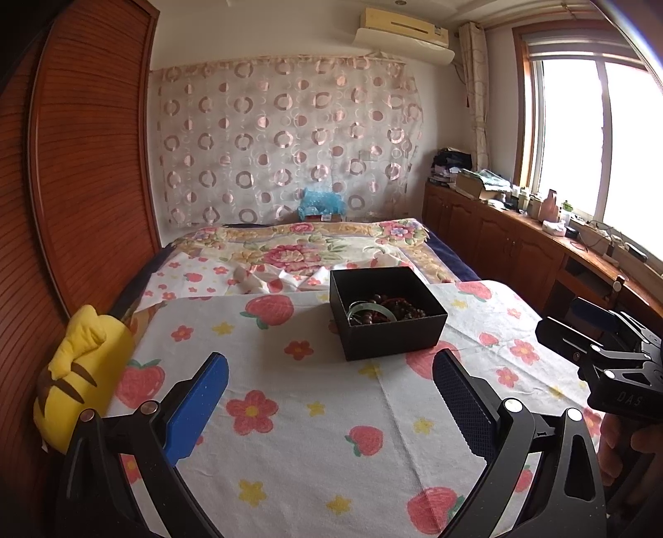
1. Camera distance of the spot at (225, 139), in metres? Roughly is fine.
1.69 metres
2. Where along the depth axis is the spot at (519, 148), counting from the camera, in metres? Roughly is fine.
1.38 metres
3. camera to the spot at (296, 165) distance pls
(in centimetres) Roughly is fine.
194 centimetres
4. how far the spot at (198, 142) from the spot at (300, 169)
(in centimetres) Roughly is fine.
91 centimetres
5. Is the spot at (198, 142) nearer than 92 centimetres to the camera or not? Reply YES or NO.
NO
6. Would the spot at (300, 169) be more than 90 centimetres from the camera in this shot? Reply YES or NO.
YES
